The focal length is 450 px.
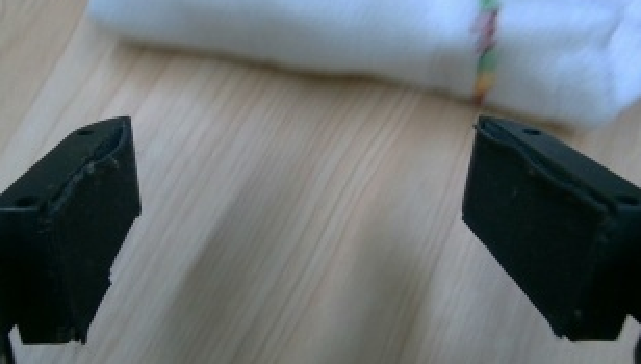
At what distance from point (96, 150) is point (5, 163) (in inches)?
2.72

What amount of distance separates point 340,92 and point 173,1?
5.8cm

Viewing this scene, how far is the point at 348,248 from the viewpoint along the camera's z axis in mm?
126

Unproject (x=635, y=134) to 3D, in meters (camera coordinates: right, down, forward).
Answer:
(0.096, -0.015, 0.147)

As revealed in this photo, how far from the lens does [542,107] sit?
14.1 cm

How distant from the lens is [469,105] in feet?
0.479

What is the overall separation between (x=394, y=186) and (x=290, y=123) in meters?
0.036

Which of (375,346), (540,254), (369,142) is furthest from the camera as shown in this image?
(369,142)

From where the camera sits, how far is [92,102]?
0.134m

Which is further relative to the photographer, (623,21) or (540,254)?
(623,21)

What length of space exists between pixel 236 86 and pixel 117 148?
63 millimetres

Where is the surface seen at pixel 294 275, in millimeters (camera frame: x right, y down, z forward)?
(-7, 25, 122)

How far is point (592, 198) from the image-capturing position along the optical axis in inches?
2.91

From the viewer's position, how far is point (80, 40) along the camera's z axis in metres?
0.142

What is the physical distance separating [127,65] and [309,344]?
0.334 ft

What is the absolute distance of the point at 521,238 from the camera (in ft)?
0.289

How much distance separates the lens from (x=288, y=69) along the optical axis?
0.145 m

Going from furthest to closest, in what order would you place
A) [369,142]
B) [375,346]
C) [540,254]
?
1. [369,142]
2. [375,346]
3. [540,254]

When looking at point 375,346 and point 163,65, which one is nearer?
point 375,346

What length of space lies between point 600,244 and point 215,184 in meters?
0.092

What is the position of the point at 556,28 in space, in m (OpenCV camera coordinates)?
(0.065, -0.043, 0.130)

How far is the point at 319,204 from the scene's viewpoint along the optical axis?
0.129 meters
